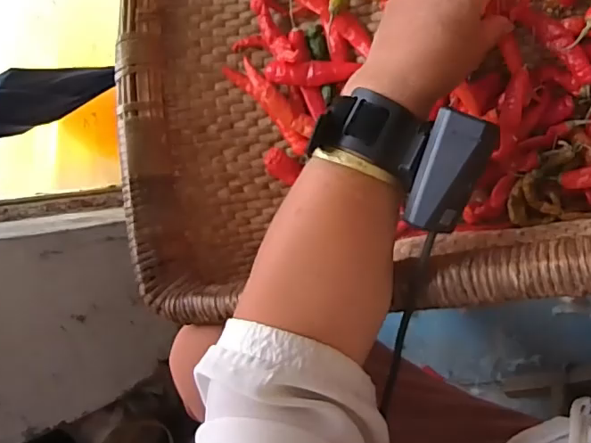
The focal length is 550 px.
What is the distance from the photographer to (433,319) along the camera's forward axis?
77.4cm

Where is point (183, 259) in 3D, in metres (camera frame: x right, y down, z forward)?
(-0.091, 0.031, 0.435)

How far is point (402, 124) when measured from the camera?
303 mm

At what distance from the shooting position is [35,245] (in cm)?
68.0

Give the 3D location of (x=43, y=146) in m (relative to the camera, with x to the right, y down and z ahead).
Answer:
(-0.488, -0.121, 0.959)

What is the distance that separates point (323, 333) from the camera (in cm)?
30.0

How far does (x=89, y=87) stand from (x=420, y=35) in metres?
0.66

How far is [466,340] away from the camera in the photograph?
2.442ft

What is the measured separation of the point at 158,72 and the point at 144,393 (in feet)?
1.86

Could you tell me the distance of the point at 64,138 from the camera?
0.96 meters

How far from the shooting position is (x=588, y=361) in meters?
0.64

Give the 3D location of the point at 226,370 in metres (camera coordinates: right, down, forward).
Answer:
(-0.040, 0.080, 0.290)

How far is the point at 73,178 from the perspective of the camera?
0.99m

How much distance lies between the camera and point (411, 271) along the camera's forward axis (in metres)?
0.32
